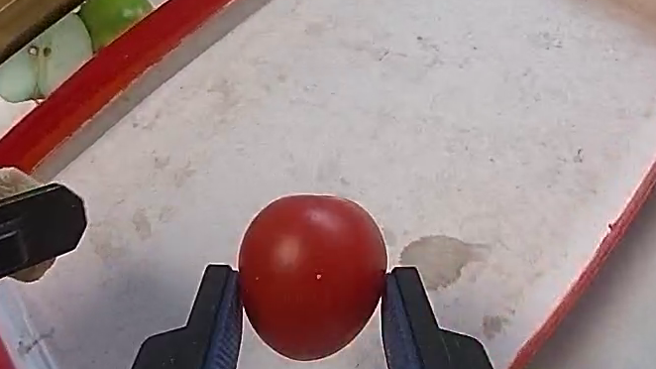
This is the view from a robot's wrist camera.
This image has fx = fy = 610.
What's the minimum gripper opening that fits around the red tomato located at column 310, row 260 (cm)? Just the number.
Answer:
2.8
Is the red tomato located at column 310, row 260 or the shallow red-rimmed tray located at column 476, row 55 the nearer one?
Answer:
red tomato
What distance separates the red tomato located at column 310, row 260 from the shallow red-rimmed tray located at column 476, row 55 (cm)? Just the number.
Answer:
15.3
